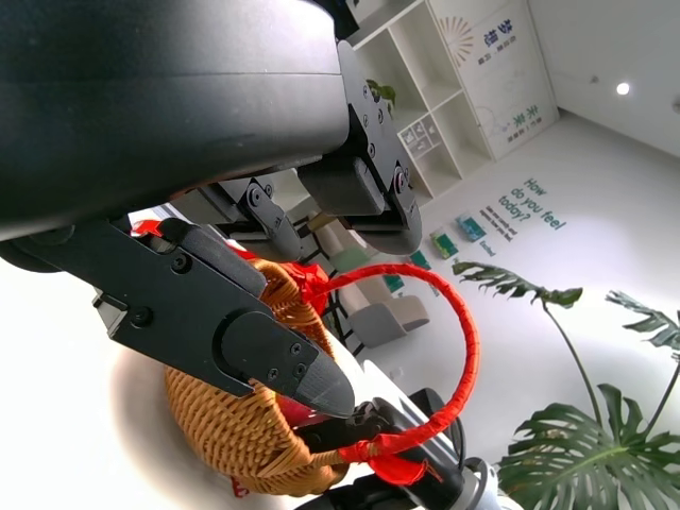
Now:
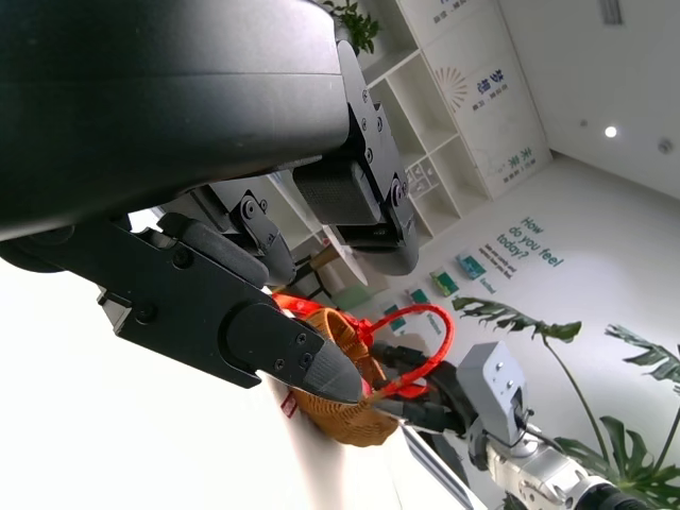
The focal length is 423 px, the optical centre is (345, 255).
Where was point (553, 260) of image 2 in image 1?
[555, 223]
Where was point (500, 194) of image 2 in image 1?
[504, 155]
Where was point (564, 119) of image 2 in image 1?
[574, 75]
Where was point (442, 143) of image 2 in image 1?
[445, 100]
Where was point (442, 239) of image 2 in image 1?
[443, 200]
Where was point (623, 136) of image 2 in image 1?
[635, 93]
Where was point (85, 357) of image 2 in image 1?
[35, 374]
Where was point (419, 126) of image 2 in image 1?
[421, 82]
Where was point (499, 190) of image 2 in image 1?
[503, 150]
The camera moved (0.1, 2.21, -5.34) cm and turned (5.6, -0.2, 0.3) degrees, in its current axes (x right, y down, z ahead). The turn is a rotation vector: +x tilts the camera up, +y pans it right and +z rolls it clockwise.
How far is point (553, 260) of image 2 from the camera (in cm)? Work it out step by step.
In image 1: (555, 223)
Lens distortion: small
Without the rotation = (555, 223) rotated by (-5.6, 0.2, -0.3) degrees = (556, 263)
Shift in x = 556 - 553 = 3 px, too small to triangulate
Depth ≈ 322.8 cm
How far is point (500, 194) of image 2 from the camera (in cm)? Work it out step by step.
In image 1: (504, 155)
Lens distortion: small
Without the rotation = (504, 155) rotated by (-5.6, 0.2, -0.3) degrees = (502, 197)
Shift in y = 197 - 194 = 3 px, too small to triangulate
Depth ≈ 406.4 cm
